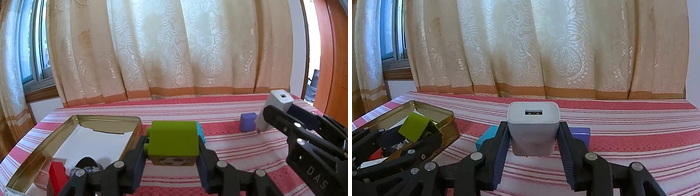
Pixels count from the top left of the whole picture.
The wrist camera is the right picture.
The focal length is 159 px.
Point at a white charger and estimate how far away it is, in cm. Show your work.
Location: (534, 126)
Edges: (509, 129), (558, 129)
Span in the image = 558 - 509 = 49 px
True span ≈ 3.4 cm
Depth = focal length · true span / span in the image = 159 · 3.4 / 49 = 11.0 cm
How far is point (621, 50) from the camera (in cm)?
39.0
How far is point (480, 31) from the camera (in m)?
0.450
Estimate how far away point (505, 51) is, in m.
0.468
